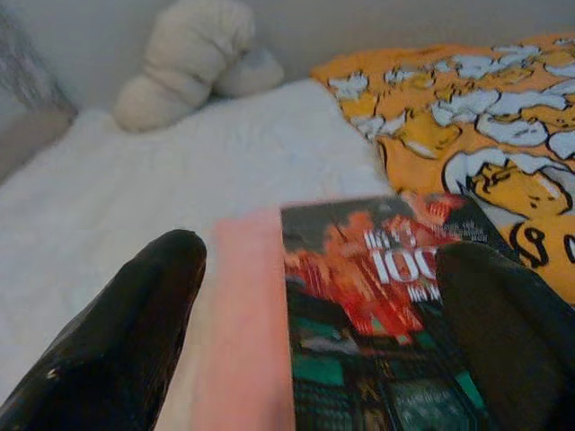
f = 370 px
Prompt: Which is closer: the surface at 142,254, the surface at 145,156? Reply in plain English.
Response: The surface at 142,254.

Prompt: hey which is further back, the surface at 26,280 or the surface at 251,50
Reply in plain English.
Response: The farther one is the surface at 251,50.

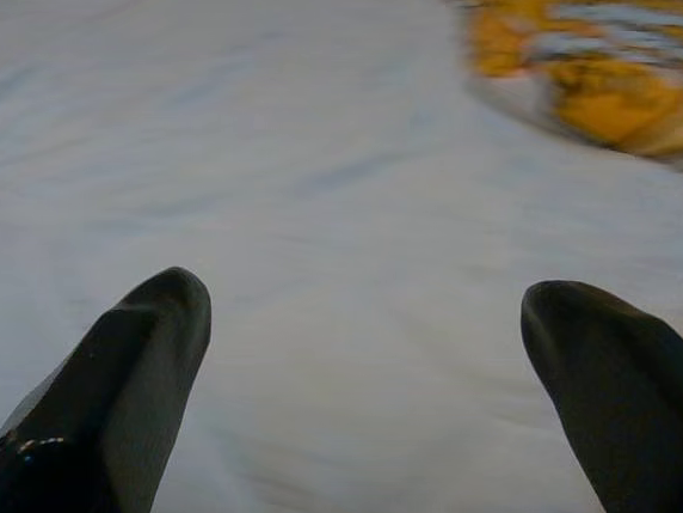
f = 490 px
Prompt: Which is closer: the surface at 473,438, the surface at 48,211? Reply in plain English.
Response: The surface at 473,438.

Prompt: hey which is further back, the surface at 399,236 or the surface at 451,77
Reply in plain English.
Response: The farther one is the surface at 451,77.

